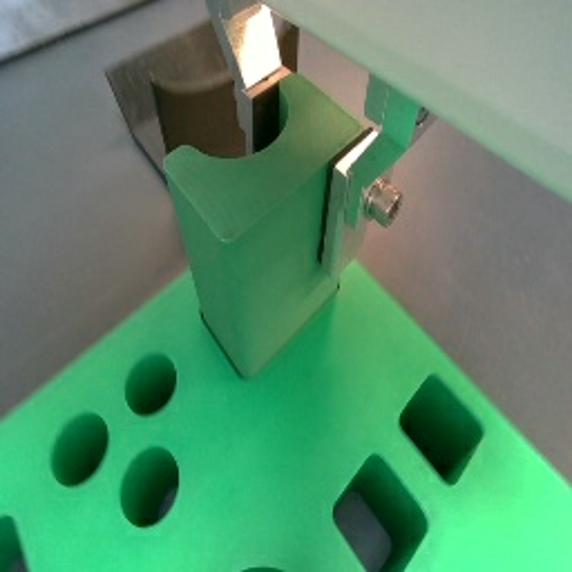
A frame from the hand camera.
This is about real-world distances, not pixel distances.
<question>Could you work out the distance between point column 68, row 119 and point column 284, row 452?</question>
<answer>30.3 cm.</answer>
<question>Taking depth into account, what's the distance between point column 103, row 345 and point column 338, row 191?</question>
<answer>11.7 cm.</answer>
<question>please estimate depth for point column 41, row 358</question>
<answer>20.8 cm.</answer>
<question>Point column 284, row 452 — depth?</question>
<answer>13.9 cm.</answer>
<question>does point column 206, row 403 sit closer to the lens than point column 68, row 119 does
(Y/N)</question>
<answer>Y.</answer>
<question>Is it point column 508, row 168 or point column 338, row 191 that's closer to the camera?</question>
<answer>Point column 338, row 191.</answer>
